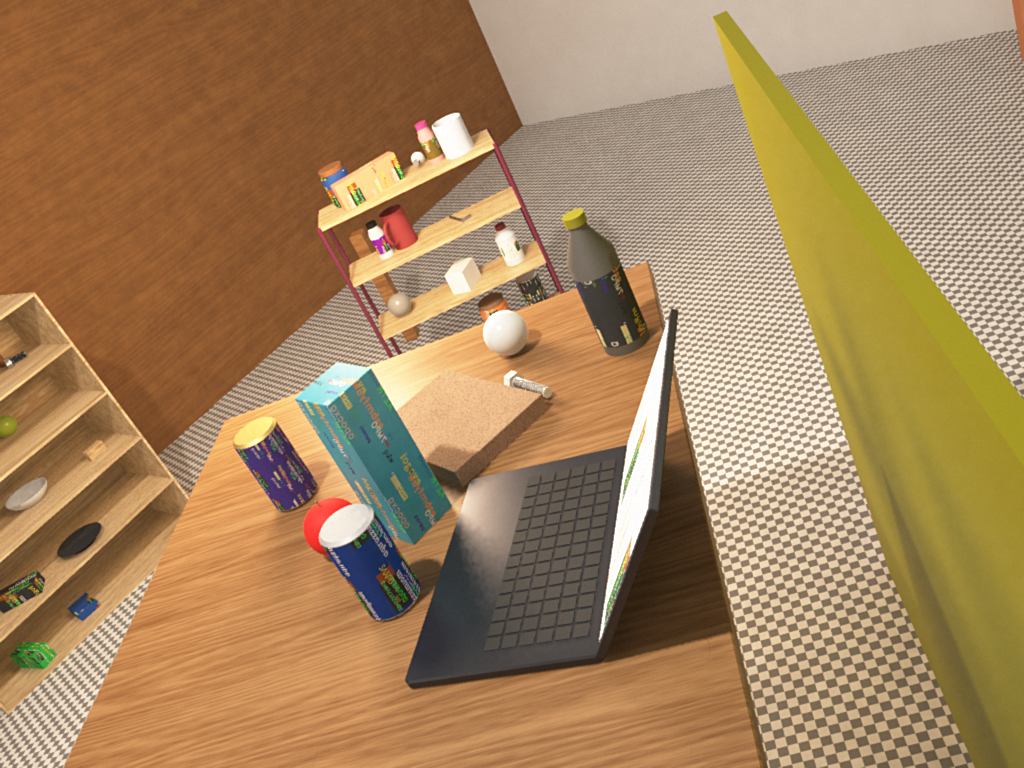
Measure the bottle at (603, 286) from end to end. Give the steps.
Physical size ≈ 21.0 cm
Endpoints: (571, 211), (631, 352)
Apparent size = √((631 - 571)² + (352 - 211)²) = 153 px
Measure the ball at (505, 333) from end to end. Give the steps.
Physical size ≈ 6.4 cm
Endpoints: (505, 311), (505, 355)
Apparent size = 355 - 311 = 44 px
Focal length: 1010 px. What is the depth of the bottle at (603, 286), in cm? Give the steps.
Depth = focal length · physical size / apparent size = 1010 · 21.0 / 153 = 138.6 cm
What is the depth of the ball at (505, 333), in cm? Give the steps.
Depth = focal length · physical size / apparent size = 1010 · 6.4 / 44 = 146.9 cm
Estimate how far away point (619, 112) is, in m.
4.77
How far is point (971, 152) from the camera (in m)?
3.07
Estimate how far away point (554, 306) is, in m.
1.58
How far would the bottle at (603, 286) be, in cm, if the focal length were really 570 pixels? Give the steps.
Depth = focal length · physical size / apparent size = 570 · 21.0 / 153 = 78.2 cm
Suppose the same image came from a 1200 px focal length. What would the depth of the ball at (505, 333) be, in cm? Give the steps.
Depth = focal length · physical size / apparent size = 1200 · 6.4 / 44 = 174.5 cm
